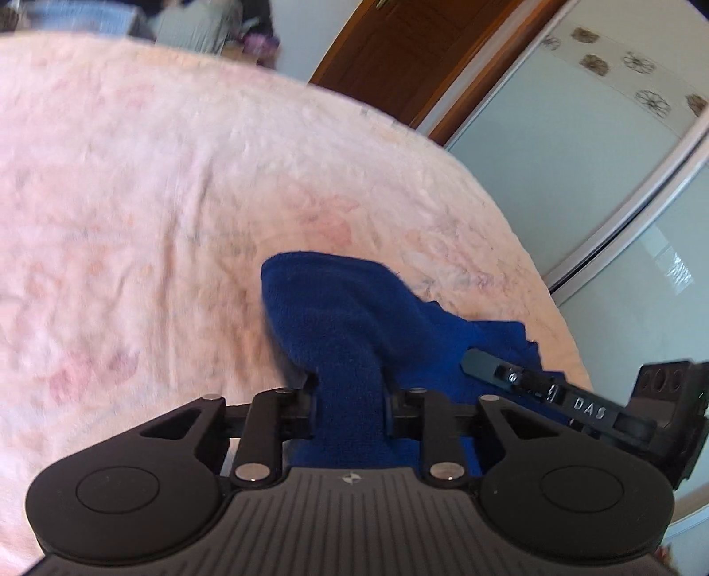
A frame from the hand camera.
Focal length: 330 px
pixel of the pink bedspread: (133, 200)
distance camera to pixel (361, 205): 33.3 cm
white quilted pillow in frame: N
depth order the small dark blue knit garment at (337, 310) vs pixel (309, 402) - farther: The small dark blue knit garment at (337, 310)
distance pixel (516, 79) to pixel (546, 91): 16.9 cm
